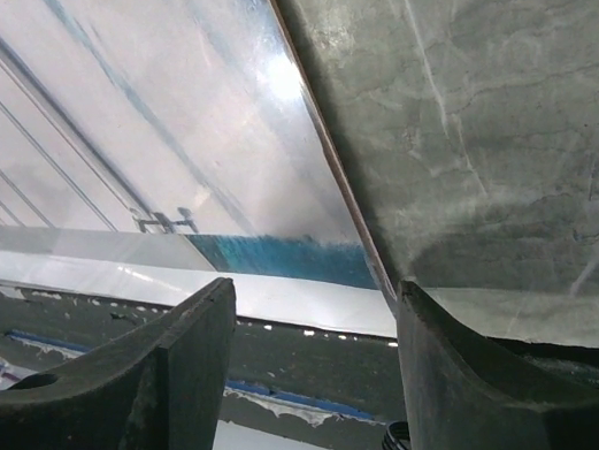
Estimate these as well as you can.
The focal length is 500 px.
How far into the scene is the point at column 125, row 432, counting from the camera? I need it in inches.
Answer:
Approximately 2.8in.
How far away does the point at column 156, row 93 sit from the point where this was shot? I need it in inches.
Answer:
Approximately 5.4in.
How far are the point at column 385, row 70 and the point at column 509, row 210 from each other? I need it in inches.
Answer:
Approximately 1.8in.
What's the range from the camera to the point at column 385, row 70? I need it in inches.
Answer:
Approximately 4.2in.
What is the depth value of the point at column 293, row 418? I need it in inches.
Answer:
Approximately 10.6in.
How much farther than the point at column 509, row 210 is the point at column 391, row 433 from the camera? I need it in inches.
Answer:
Approximately 4.4in.
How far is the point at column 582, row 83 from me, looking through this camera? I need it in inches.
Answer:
Approximately 3.5in.
